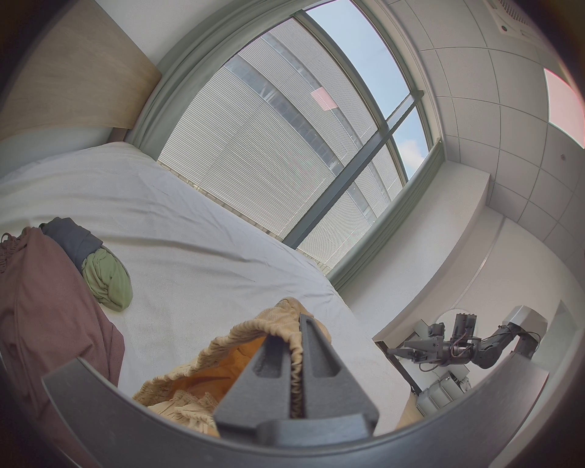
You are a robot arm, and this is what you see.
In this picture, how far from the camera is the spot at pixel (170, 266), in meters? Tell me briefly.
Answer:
Looks like 0.37 meters.
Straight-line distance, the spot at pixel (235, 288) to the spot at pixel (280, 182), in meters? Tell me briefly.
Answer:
About 1.04 meters.
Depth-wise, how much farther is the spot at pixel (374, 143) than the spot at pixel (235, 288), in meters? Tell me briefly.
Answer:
Around 0.87 meters, I think.
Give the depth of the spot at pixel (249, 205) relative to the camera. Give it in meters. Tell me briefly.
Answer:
Maybe 1.32 meters.
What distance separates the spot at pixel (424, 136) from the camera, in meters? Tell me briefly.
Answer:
Approximately 1.67 meters.
